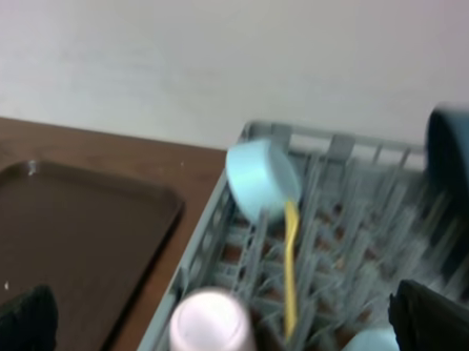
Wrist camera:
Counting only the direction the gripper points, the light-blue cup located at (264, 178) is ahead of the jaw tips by 28.9cm.
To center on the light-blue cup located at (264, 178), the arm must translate right.
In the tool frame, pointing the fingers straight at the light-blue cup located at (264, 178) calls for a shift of 5.2cm right and 8.1cm down.
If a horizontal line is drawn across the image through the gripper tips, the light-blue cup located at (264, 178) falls above it.
